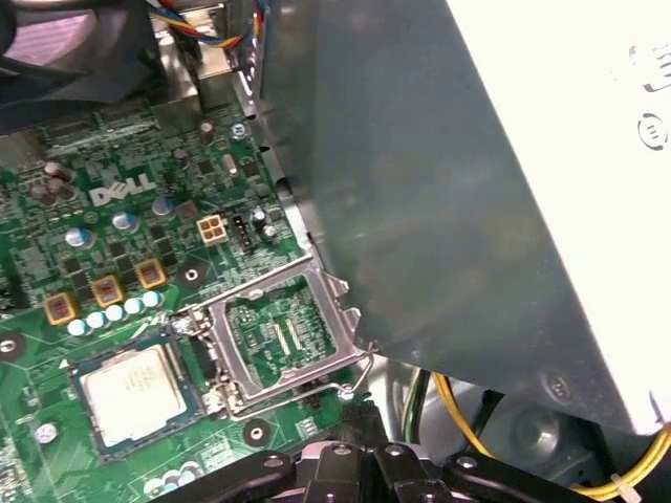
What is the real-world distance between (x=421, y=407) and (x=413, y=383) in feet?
0.04

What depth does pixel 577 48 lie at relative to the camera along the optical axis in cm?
6.6

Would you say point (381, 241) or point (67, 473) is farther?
point (67, 473)

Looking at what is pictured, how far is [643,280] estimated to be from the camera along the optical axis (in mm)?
63

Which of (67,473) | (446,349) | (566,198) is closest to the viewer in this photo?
(566,198)

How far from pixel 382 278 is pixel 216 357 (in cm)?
8.6

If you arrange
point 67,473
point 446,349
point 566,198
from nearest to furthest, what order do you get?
1. point 566,198
2. point 446,349
3. point 67,473

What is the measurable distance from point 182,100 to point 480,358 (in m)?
0.15

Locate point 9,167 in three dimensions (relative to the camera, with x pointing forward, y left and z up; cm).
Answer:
(17.0, 13.5, 3.7)

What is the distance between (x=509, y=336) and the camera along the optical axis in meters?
0.08

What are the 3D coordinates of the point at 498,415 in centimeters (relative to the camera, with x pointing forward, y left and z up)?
(21.9, -8.7, -8.5)

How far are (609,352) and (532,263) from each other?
0.055ft

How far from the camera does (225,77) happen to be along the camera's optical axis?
0.17 metres

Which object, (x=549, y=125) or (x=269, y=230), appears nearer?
(x=549, y=125)

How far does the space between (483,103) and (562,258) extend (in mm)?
26

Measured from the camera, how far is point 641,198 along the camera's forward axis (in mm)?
65

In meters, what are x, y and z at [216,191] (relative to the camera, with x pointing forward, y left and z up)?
(0.191, 0.055, 0.030)

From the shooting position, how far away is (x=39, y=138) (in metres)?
0.17

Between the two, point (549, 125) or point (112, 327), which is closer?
point (549, 125)

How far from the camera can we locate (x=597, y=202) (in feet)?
0.21

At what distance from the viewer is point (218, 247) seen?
7.40 inches

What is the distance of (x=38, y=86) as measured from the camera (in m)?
0.12

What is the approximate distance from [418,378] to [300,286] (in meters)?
0.07
